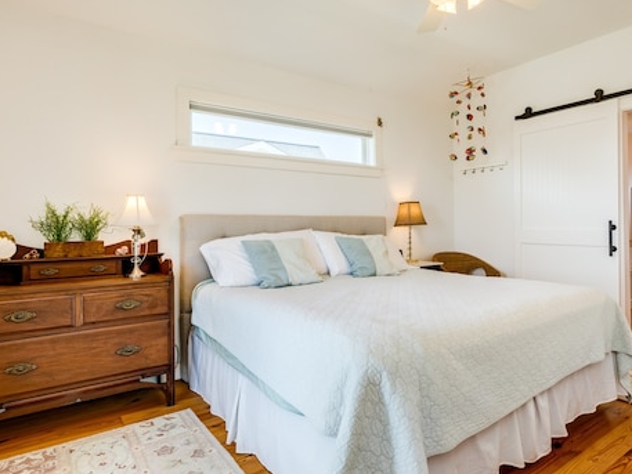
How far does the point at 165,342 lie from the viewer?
260 cm

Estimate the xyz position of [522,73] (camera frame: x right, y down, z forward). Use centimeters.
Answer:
(207, -163, 386)

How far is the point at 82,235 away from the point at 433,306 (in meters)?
2.19

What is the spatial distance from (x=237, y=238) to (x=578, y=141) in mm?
3081

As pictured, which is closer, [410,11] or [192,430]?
[192,430]

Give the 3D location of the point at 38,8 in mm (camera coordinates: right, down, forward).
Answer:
(-1704, -1419, 2715)

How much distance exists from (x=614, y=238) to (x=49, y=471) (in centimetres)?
405

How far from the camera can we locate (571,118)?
3.47 metres

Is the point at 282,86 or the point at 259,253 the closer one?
the point at 259,253

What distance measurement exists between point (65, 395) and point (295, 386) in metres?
1.52

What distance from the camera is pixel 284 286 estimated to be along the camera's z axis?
2.59 meters

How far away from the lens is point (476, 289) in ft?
7.38

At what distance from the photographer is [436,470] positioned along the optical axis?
1.44 meters

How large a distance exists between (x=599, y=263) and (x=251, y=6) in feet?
11.3

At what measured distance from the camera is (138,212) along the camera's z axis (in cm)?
276

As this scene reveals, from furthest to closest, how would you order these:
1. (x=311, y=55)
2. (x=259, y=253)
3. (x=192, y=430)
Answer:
(x=311, y=55), (x=259, y=253), (x=192, y=430)

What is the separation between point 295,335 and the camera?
1.62 m

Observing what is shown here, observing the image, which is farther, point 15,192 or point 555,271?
point 555,271

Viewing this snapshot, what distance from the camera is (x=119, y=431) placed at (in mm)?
2332

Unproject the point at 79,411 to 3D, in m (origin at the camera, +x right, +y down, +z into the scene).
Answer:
(-1.41, 1.05, 2.64)

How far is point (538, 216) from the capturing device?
149 inches

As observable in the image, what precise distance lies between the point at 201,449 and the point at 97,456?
0.48 meters

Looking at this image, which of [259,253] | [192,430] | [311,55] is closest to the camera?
[192,430]
